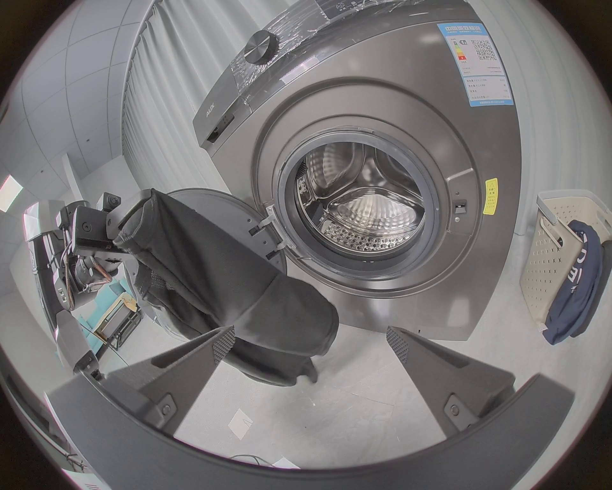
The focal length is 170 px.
Prompt: Can you tell me which is farther away, the spot at pixel (x=236, y=175) or the spot at pixel (x=174, y=176)?
Response: the spot at pixel (x=174, y=176)

Prompt: What distance separates the spot at pixel (x=325, y=290) from the spot at pixel (x=236, y=175)?
Response: I'd say 417 millimetres.

Prompt: the depth at the spot at pixel (x=396, y=218)?
Response: That's 547 millimetres.

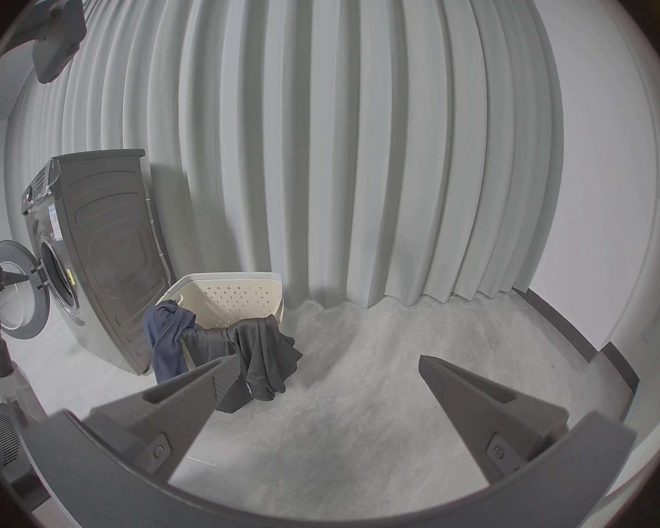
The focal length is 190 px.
Prompt: Can you tell me which is farther away, the spot at pixel (x=407, y=174) or the spot at pixel (x=184, y=291)?
Response: the spot at pixel (x=407, y=174)

Prompt: What distance separates the spot at pixel (x=171, y=250) from the spot at pixel (x=195, y=346)?
Response: I'd say 671 millimetres.

Prompt: the depth at the spot at pixel (x=246, y=313)?
Response: That's 709 millimetres.

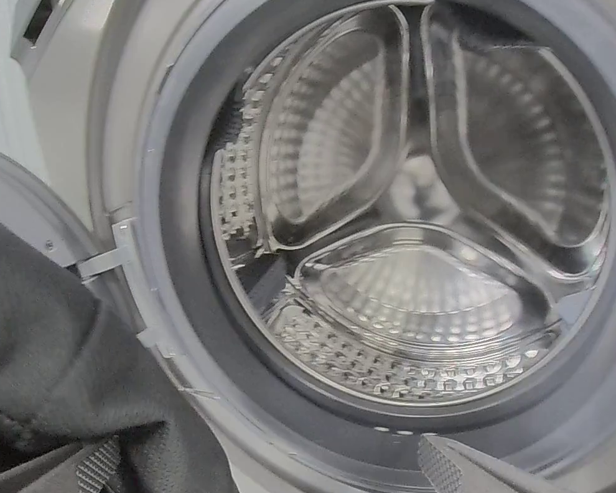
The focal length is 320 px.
Prompt: Can you tell me which is farther away, the spot at pixel (x=224, y=410) or the spot at pixel (x=486, y=99)?
Response: the spot at pixel (x=486, y=99)

Prompt: What distance separates the spot at pixel (x=337, y=427) from the spot at pixel (x=519, y=206)?
Response: I'd say 335 millimetres.

Prompt: the depth at the spot at pixel (x=519, y=206)?
Response: That's 371 millimetres.

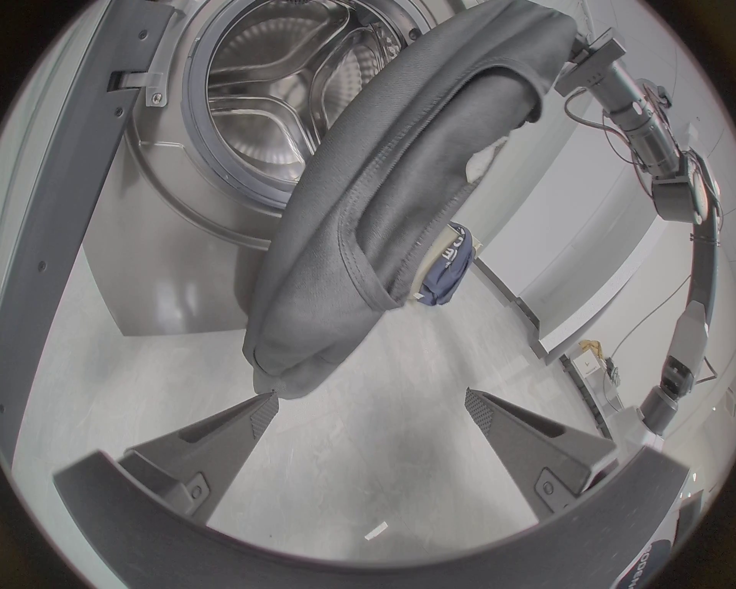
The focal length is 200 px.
Prompt: Can you tell me which is farther away, the spot at pixel (x=523, y=175) or the spot at pixel (x=488, y=354)?
Response: the spot at pixel (x=523, y=175)

Prompt: What distance separates the spot at pixel (x=455, y=341) from the spot at pixel (x=488, y=354)?
Response: I'd say 266 millimetres.

Prompt: the depth at the spot at pixel (x=507, y=189)?
Response: That's 1529 millimetres.

